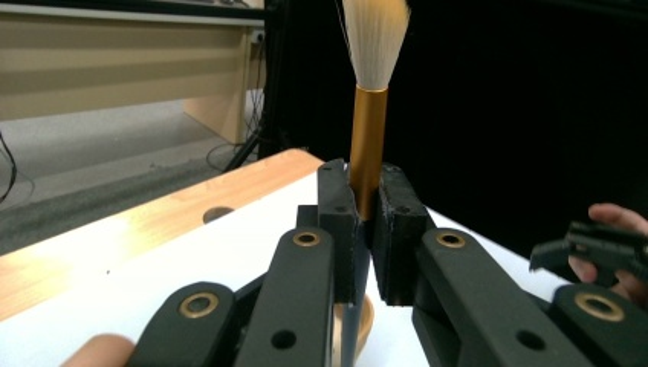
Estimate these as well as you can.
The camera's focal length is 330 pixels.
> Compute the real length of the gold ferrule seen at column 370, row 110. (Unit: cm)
around 3.6cm
